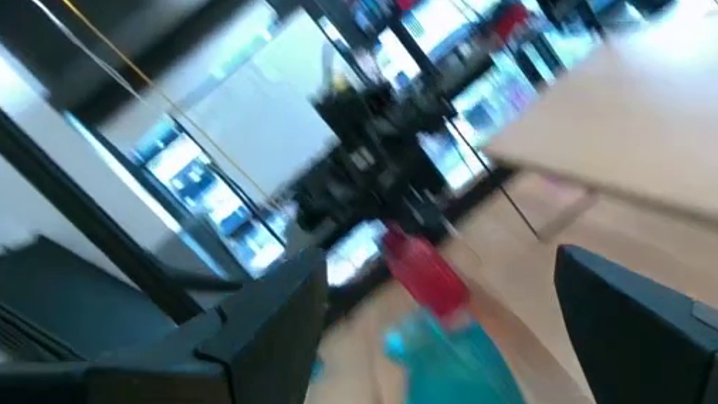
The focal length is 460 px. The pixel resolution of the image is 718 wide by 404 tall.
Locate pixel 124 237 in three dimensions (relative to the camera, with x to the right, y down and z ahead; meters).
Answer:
(-0.360, 0.054, 0.743)

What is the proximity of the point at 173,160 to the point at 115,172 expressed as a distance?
0.425m

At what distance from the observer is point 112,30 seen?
3.347 metres

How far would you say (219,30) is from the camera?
3357 millimetres

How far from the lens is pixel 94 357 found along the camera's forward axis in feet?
8.086

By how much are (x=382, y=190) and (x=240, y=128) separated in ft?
9.415

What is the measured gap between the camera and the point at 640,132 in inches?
10.95

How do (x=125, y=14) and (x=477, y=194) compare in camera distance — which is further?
(x=125, y=14)

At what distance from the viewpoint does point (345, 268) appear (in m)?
1.014

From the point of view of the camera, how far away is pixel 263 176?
3.463m

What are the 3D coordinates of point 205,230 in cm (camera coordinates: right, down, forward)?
(-67.8, 12.4, 211.9)

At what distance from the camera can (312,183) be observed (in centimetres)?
86.0

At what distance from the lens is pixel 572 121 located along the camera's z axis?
14.52 inches

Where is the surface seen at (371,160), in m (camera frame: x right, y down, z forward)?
(0.018, -0.055, 0.613)

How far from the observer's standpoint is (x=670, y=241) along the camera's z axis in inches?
15.42

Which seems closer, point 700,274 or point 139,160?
point 700,274

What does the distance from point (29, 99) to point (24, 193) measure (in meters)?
0.697

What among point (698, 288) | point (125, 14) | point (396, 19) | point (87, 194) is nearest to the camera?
point (698, 288)

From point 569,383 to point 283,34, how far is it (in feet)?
10.798

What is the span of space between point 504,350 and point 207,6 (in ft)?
11.439

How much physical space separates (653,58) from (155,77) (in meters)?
3.590

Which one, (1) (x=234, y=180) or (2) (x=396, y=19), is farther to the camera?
(1) (x=234, y=180)

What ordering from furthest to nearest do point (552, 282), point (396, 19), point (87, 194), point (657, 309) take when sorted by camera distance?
point (396, 19)
point (87, 194)
point (552, 282)
point (657, 309)
